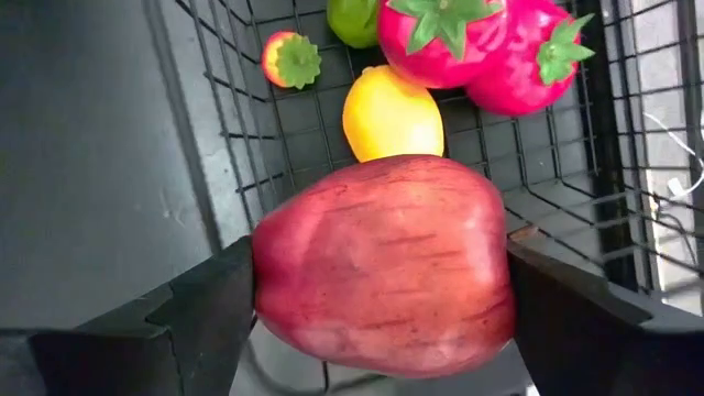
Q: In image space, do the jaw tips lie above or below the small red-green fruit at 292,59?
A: below
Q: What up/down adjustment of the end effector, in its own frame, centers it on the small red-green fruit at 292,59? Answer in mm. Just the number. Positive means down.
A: -57
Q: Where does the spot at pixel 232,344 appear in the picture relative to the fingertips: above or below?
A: below
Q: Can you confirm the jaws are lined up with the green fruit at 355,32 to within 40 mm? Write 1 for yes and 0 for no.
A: 0
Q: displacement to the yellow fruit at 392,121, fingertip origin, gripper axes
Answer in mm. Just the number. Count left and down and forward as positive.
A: [-13, -24, 110]
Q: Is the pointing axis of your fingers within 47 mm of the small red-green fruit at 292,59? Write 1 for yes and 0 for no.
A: 0
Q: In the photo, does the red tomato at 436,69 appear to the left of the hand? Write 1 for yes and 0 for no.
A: 0
